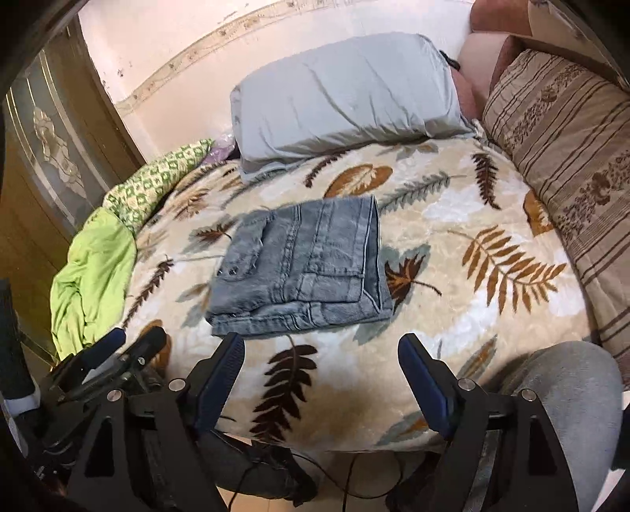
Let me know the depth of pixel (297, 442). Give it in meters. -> 0.217 meters
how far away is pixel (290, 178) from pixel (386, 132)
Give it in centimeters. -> 25.9 centimeters
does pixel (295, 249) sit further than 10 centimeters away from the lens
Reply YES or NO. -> YES
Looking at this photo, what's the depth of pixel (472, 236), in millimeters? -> 292 millimeters
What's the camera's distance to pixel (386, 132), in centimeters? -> 49.9 centimeters
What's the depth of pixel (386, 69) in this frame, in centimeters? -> 44.1 centimeters
